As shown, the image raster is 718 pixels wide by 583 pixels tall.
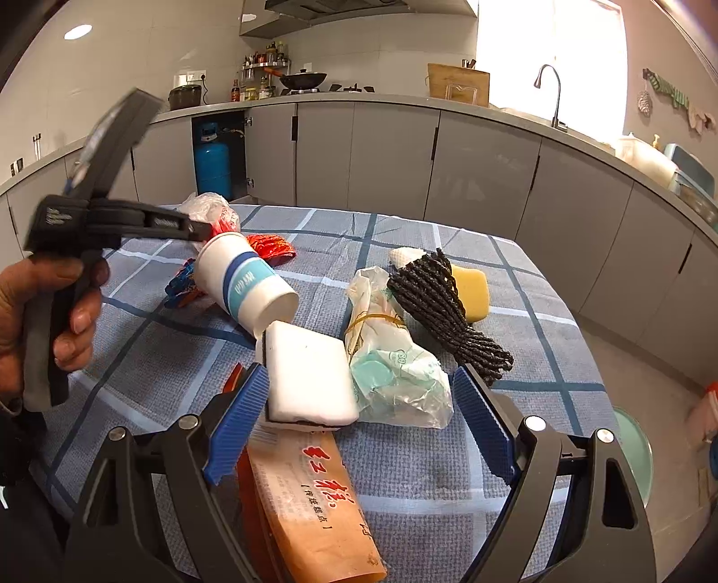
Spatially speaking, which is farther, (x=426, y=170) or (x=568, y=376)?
(x=426, y=170)

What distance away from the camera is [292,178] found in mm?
1544

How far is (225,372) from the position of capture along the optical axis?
196 mm

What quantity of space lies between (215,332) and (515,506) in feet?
0.832

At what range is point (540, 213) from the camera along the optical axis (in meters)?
0.911

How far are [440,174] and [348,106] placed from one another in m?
0.572

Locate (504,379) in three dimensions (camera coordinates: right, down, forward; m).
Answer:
(0.128, 0.075, 0.213)

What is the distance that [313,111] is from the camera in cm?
123.6

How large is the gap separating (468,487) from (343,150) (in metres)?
1.437

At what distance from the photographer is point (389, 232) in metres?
0.416

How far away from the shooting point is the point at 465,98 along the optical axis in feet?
3.750

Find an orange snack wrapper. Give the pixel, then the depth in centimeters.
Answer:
[305,502], 10.0 centimeters

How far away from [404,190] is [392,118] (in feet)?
1.150

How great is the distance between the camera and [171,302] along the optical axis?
237 mm

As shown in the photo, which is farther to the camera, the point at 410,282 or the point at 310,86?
the point at 310,86

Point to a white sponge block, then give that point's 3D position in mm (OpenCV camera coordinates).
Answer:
[310,375], at (-27, 44, 145)

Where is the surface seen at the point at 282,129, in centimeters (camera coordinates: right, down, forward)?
(-46.1, -98.0, 138.9)

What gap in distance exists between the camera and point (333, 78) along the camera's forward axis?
158.7 centimetres

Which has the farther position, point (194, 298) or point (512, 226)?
point (512, 226)
